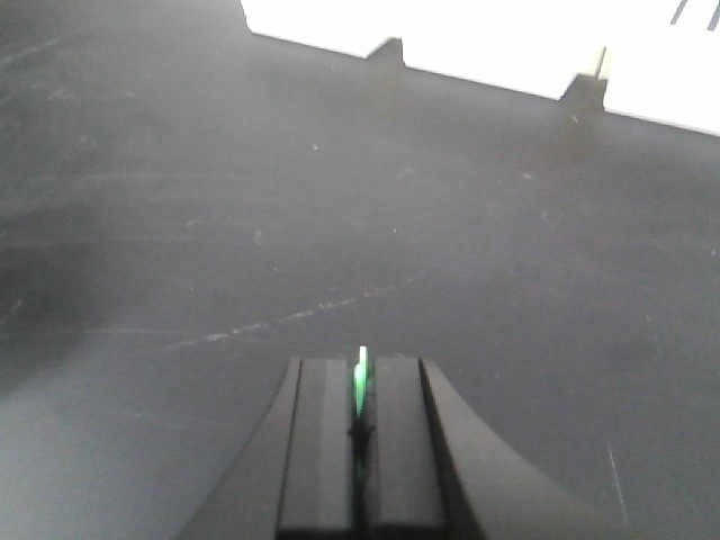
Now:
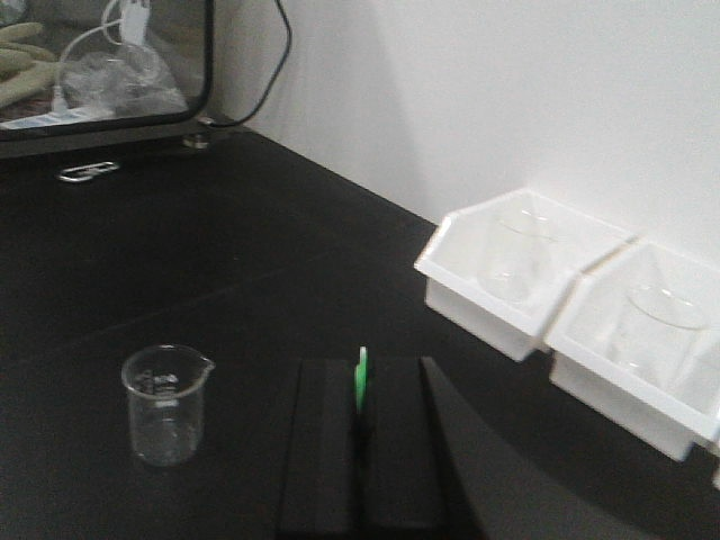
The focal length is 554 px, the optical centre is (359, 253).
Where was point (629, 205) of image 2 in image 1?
out of view
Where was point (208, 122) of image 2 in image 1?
out of view
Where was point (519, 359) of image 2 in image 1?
[369, 54]
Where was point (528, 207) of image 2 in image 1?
out of view
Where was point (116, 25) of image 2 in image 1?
out of view
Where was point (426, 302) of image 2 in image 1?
[250, 27]
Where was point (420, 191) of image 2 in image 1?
out of view
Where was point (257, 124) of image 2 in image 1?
out of view
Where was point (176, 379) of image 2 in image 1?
out of view
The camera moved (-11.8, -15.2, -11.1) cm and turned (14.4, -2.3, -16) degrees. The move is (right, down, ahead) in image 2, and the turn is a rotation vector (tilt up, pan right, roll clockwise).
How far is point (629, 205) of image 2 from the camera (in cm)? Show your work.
Match in image 1: out of view, so can't triangulate
Depth by eye ≈ 68.9 cm
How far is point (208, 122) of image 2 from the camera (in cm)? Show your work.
Match in image 1: out of view, so can't triangulate
Depth by eye ≈ 98.6 cm
